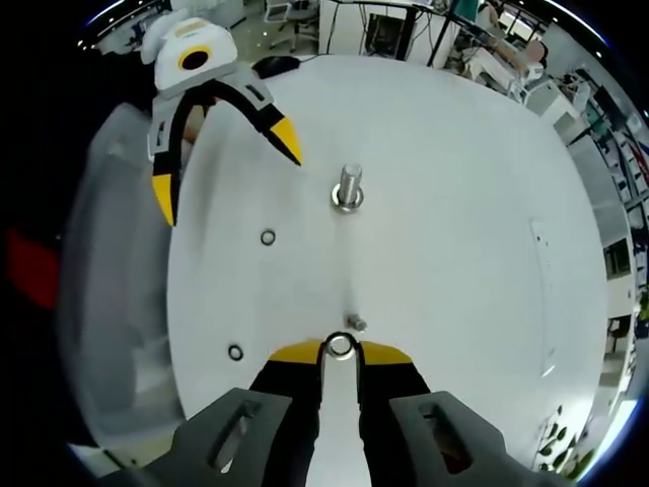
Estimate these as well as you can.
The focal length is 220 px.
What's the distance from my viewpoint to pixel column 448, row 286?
22.5 cm, roughly.
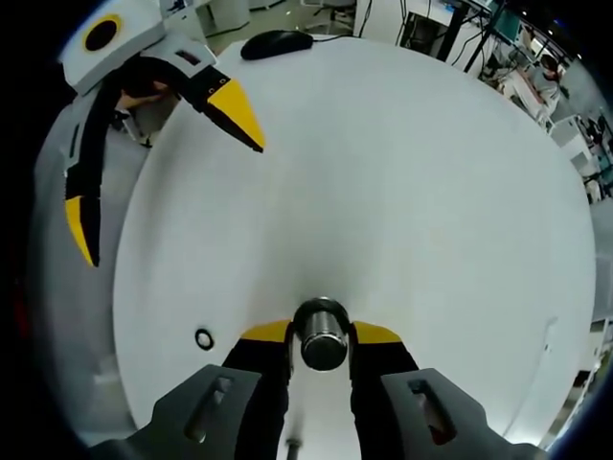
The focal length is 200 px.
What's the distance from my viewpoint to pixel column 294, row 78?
18.9 cm, roughly.
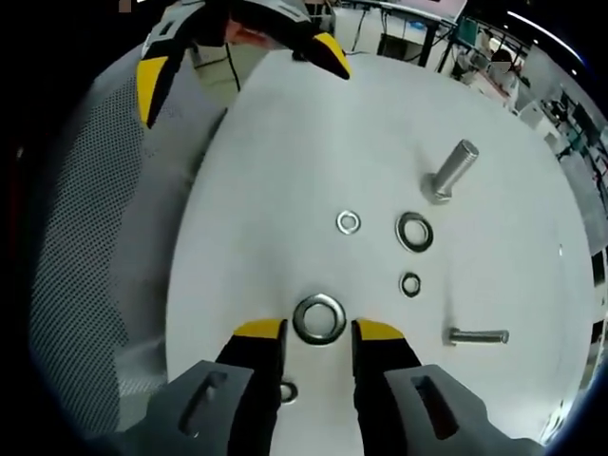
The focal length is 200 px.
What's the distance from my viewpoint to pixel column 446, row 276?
13.5 cm, roughly.
